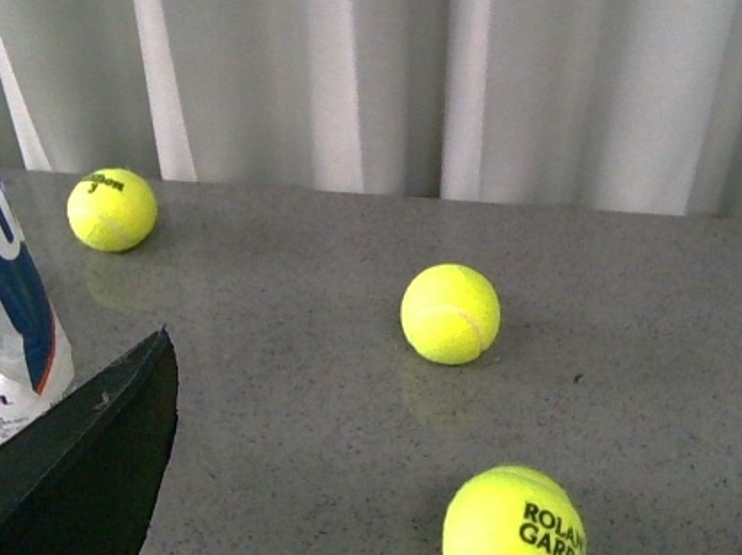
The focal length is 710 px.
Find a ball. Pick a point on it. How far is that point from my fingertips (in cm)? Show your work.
Where the fingertips would meet: pixel (458, 356), depth ≈ 10.0 cm
Ball: pixel (515, 552), depth ≈ 31.2 cm
Ahead = object depth − fingertip depth = 31.2 − 10.0 = 21.2 cm
Right of the fingertips ≈ 4.2 cm
Down from the fingertips ≈ 13.5 cm
Straight-line distance = √(ahead² + right² + down²) = √(21.2² + 4.2² + 13.5²) = 25.5 cm
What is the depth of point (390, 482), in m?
0.41
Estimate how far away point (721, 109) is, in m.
0.65
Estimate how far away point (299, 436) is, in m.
0.44
